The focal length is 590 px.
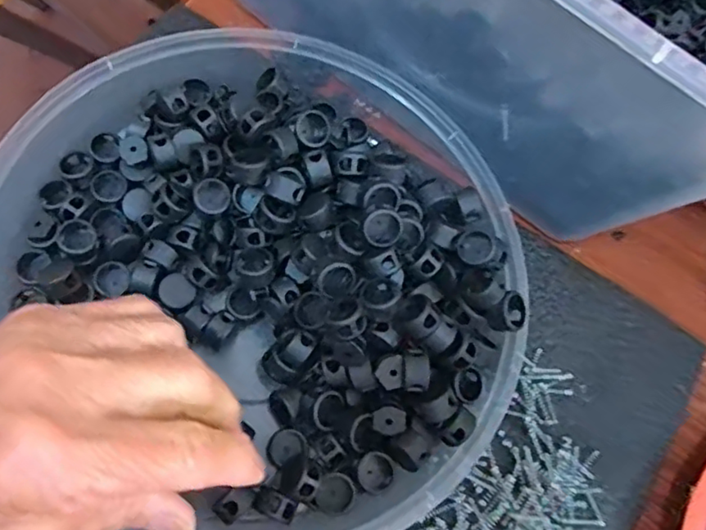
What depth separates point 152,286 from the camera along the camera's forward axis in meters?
0.253

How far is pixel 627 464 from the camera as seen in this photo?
28.9 cm

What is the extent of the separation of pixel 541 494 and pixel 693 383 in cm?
10.4

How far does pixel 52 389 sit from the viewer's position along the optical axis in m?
0.151

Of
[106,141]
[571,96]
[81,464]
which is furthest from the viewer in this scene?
[106,141]

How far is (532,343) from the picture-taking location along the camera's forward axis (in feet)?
0.980

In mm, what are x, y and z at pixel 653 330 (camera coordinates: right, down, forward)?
(152, 33, 316)

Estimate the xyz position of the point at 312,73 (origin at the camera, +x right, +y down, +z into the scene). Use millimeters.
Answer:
(-24, -109, 336)

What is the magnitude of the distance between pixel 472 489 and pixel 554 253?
0.431ft

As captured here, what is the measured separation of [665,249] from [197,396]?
0.932 feet

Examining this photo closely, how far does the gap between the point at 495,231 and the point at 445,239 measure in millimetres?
26

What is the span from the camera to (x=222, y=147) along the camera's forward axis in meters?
0.268

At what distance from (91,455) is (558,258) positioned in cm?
25.4

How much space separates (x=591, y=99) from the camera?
245 mm

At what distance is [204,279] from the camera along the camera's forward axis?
0.257 metres

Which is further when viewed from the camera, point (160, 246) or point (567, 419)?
point (567, 419)

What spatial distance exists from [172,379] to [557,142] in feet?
0.643

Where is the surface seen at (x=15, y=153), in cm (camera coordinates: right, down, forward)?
(-14.7, -4.9, 24.6)

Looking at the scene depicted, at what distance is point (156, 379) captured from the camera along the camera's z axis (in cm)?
17.2

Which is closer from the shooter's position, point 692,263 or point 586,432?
point 586,432

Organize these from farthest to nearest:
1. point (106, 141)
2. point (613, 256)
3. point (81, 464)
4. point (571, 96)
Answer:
point (613, 256) → point (106, 141) → point (571, 96) → point (81, 464)

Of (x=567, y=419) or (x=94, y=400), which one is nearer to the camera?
(x=94, y=400)

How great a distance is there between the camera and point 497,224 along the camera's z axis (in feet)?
0.919
